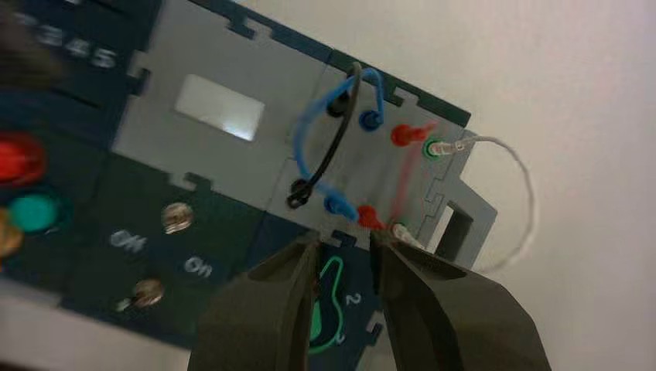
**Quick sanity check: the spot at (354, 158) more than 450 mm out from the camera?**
no

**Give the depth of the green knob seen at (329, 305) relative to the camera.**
About 19.7 cm.

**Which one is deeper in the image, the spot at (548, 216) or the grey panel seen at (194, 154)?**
The spot at (548, 216) is the more distant one.

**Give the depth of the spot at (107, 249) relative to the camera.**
Looks like 20.1 cm.

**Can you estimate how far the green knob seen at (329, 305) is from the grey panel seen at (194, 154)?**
Somewhere around 12.2 cm.

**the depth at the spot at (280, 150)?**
About 20.3 cm from the camera.

